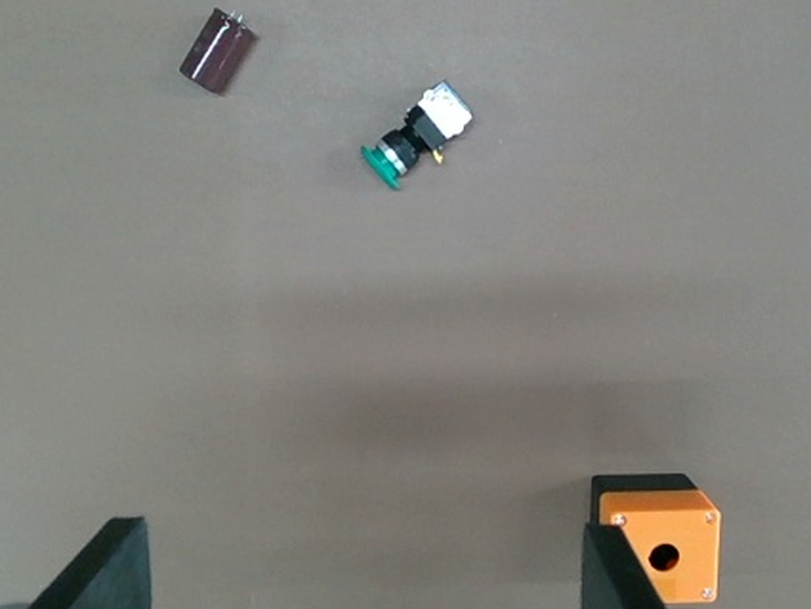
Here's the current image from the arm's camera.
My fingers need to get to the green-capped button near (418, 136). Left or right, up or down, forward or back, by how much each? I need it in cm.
right: 1.3, then up: 11.1, then forward: 36.6

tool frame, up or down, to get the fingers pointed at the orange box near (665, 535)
down

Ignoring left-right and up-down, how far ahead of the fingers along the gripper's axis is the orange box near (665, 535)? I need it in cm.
33.9

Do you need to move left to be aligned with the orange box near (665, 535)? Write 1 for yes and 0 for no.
0

